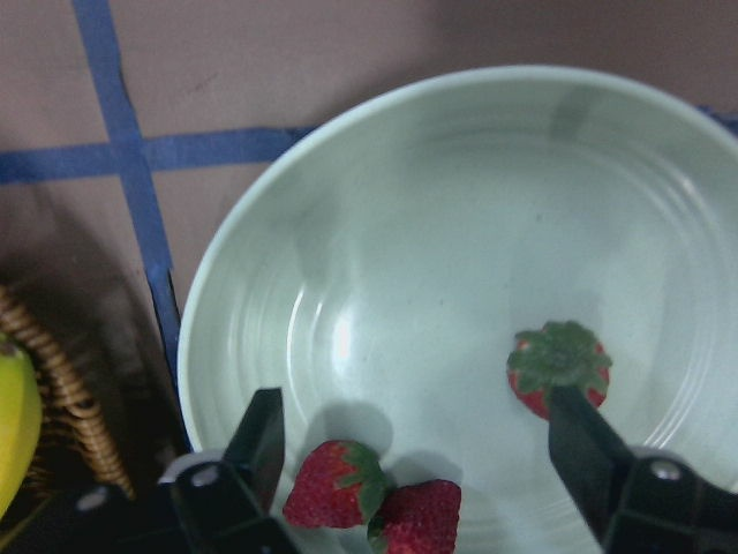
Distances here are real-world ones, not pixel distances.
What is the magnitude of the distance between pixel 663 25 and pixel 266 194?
0.118 m

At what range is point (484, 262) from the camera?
0.562 feet

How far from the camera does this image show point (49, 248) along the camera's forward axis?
0.172 meters

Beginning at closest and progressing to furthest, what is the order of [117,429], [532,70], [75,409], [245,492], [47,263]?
[245,492]
[532,70]
[75,409]
[47,263]
[117,429]

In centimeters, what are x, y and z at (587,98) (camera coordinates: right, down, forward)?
(5.3, -4.4, 13.6)

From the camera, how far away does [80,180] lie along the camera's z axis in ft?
0.536

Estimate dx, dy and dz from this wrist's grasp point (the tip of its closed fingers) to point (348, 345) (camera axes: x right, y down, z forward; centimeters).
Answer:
(-2.1, -1.5, 2.4)

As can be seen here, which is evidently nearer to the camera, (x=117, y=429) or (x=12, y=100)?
(x=12, y=100)

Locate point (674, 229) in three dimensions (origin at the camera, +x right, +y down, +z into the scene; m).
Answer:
(0.089, -0.014, 0.161)

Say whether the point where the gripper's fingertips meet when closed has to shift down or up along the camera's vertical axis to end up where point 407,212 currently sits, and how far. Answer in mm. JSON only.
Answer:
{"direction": "up", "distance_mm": 57}

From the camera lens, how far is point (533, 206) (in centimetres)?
16.3

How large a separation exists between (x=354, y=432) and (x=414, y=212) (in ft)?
0.287

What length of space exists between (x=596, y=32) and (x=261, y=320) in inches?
5.06

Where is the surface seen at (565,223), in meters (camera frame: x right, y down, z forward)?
(0.057, -0.016, 0.165)

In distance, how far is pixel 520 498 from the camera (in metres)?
0.212

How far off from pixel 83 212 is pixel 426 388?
127 mm

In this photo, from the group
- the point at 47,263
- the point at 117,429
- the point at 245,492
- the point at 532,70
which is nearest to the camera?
the point at 245,492

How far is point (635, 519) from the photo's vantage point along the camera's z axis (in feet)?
0.268

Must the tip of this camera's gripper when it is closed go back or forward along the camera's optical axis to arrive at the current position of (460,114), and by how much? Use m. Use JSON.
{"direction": "back", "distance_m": 0.018}

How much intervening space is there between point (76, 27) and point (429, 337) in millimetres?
138

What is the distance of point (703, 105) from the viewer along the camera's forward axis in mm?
157

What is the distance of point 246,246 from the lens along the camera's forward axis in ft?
0.500

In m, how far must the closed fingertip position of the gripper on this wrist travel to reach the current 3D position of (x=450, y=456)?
0.058

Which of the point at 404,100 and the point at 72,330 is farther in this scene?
the point at 72,330

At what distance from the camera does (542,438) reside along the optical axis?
0.202 metres

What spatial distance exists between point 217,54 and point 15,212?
0.270 ft

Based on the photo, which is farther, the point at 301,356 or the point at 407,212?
the point at 301,356
